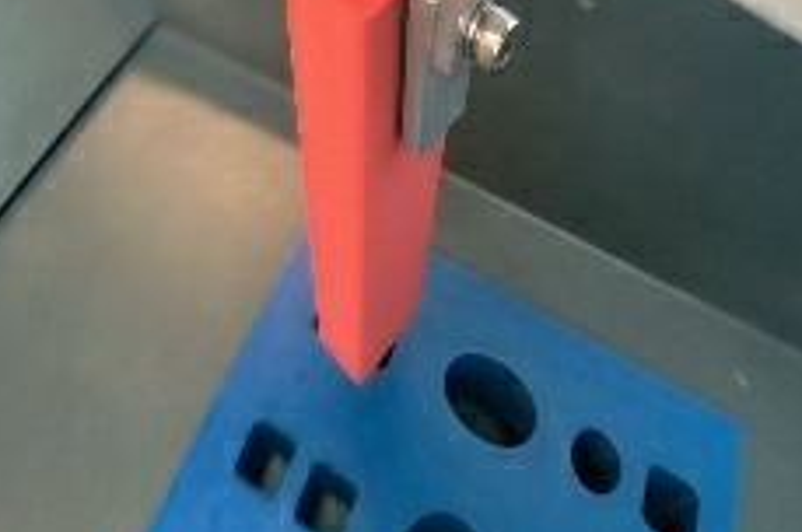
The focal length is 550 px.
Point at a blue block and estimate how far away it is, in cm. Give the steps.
Pixel: (576, 491)
Edge pixels: (197, 441), (737, 441)
Span in pixels = 737 - 197 = 540 px
Physical span ≈ 25.2 cm
Distance from the camera = focal length · physical span / span in pixels = 550 · 25.2 / 540 = 25.7 cm
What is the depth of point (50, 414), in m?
0.315
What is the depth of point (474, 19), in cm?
10.9
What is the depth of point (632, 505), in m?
0.240
